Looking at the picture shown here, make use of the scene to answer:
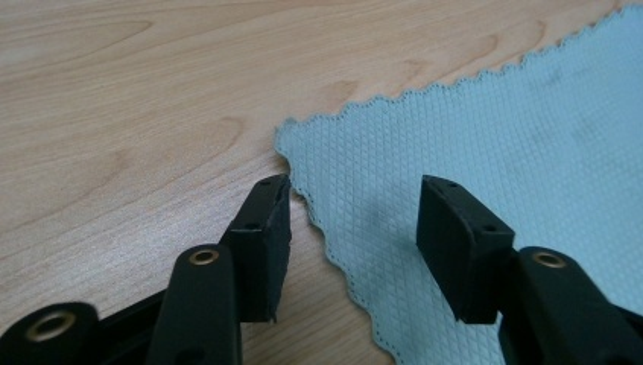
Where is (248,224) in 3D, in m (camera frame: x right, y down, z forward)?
(-0.016, 0.009, 0.072)

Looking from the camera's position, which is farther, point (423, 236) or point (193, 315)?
point (423, 236)

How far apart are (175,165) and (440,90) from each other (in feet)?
0.371

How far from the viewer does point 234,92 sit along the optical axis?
132 mm

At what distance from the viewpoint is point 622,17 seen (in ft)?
0.604

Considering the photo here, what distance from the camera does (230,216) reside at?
11.0 centimetres

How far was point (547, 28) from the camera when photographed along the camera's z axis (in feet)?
0.569

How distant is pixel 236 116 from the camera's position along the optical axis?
12.8 cm

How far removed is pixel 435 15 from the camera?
0.167 m

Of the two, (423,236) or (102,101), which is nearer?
(423,236)

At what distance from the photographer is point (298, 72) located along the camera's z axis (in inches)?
5.53

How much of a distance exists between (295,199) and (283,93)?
47mm

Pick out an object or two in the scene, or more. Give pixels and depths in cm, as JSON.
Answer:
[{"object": "cloth", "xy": [485, 152], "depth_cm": 13.4}]

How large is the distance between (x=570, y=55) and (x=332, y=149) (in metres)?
0.139

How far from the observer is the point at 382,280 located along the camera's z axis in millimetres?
107

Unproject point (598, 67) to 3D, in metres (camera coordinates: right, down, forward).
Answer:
(0.139, -0.058, 0.164)

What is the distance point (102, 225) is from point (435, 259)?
0.332ft

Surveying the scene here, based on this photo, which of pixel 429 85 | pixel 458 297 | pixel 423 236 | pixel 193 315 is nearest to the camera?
pixel 193 315
